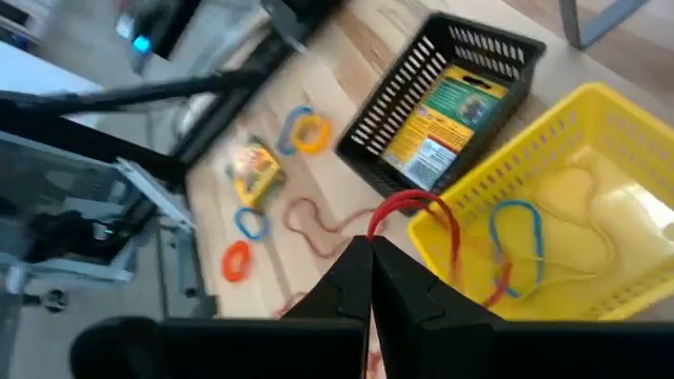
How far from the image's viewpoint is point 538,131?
0.727 ft

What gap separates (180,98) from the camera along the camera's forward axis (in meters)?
0.503

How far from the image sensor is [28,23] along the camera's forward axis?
3.973 metres

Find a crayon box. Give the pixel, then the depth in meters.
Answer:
(442, 120), 0.314 meters

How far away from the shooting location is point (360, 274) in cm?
7.7

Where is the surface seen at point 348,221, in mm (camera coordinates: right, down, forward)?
(11, 33, 365)

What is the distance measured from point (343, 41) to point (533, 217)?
12.73 inches

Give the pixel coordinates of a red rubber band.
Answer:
[422, 198]

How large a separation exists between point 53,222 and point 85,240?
0.064 meters

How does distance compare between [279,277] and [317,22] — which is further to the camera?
[317,22]

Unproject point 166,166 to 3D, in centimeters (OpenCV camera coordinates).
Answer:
(-29.4, -4.2, 58.7)

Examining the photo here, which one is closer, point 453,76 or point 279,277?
point 453,76

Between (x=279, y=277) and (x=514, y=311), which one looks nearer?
(x=514, y=311)

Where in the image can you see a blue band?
[515,237]

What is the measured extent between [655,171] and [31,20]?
18.658 feet

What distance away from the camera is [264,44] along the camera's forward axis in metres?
0.535

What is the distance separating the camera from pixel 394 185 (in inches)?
12.45

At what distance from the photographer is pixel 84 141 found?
1.619ft

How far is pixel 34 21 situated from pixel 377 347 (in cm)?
555.6

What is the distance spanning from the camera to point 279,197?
17.43 inches
